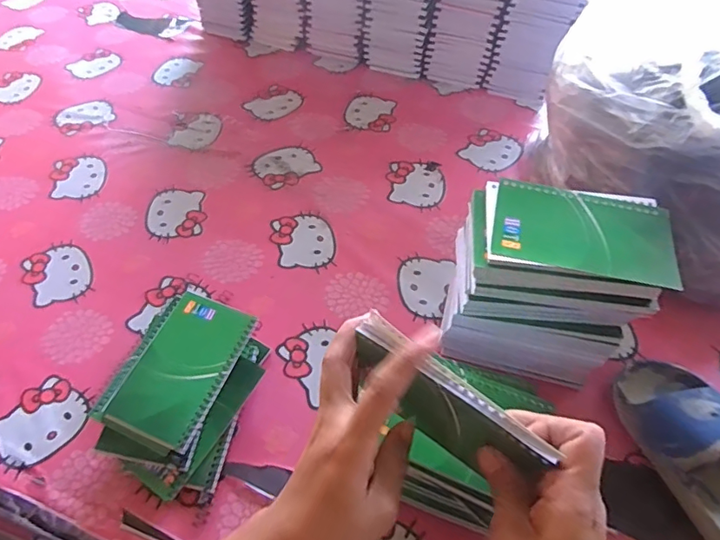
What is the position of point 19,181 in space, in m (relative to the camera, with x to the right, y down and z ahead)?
(-0.445, -0.115, 0.637)

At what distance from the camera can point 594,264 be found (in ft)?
1.264

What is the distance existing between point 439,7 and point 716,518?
2.113 feet

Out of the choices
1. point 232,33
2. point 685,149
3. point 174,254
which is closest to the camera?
point 685,149

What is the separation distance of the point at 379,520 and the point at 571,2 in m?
0.650

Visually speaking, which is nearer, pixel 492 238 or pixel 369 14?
pixel 492 238

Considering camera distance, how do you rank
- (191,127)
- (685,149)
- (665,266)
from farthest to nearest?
(191,127) > (685,149) > (665,266)

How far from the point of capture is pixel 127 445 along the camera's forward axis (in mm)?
422

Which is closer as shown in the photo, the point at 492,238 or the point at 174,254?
the point at 492,238

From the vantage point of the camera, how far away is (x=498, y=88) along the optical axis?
761mm

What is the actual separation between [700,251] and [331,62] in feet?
1.857

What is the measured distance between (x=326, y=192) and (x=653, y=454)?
42.3 cm

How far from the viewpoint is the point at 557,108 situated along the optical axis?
547 millimetres

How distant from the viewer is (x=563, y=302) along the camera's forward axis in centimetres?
41.0

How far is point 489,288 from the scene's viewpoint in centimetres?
40.2

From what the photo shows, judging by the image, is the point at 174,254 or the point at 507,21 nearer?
the point at 174,254

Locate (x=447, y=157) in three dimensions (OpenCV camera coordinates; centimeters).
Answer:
(11.5, -15.0, 68.6)

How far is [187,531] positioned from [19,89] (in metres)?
0.715

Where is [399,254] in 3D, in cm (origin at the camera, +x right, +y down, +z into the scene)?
(4.3, -1.8, 58.5)

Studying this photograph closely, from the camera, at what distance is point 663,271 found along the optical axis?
1.259 feet

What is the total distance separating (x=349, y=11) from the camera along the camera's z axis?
29.33 inches

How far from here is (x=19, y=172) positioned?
64.7 cm

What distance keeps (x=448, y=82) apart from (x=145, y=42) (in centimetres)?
51.4
